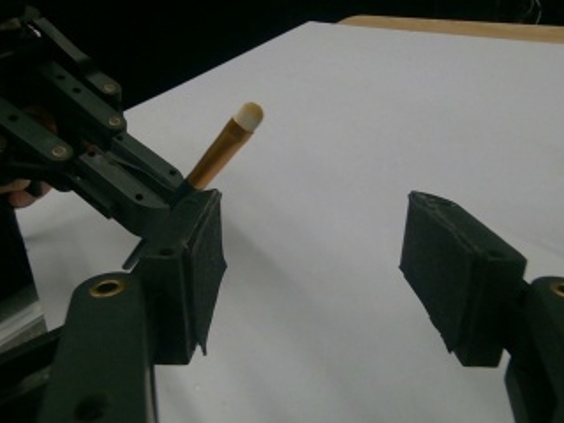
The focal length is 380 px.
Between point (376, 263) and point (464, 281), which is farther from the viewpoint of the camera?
point (376, 263)

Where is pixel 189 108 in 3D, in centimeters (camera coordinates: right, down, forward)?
(-11.1, -12.4, 45.9)

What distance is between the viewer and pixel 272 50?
55.4cm

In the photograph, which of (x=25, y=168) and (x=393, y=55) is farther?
(x=393, y=55)

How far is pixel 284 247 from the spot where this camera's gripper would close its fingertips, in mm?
137

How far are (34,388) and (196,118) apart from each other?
1.290 ft

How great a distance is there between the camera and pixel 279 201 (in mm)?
285

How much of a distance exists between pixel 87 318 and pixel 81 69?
15.6 centimetres

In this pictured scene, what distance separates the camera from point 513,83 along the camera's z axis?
0.336m

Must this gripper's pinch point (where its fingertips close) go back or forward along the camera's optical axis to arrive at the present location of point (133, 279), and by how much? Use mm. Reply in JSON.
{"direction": "back", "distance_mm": 40}

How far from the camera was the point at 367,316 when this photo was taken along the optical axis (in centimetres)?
19.7

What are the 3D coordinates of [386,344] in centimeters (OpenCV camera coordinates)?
(5.0, 6.4, 18.3)

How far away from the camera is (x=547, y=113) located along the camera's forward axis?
29.2cm

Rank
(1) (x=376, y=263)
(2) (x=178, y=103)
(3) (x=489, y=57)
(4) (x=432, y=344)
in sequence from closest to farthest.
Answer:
(4) (x=432, y=344) → (1) (x=376, y=263) → (3) (x=489, y=57) → (2) (x=178, y=103)

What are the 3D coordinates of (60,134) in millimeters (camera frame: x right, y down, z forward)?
(-111, -38, 191)

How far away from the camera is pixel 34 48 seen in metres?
0.171

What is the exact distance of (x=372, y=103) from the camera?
368 mm

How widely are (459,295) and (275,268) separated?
0.535ft

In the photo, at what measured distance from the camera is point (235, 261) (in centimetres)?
24.9

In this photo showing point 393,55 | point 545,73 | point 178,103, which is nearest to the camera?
point 545,73

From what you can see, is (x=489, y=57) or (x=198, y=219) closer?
(x=198, y=219)

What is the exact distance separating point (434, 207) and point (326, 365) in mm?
116

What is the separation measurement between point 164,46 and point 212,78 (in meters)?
0.626

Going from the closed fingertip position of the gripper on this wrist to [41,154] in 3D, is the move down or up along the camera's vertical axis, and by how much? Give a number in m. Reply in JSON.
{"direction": "up", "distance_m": 0.029}

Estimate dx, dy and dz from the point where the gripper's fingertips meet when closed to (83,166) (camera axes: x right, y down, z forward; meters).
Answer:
(-0.087, -0.024, 0.038)

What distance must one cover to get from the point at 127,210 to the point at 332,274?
0.400 ft

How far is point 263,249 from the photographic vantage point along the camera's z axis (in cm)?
25.2
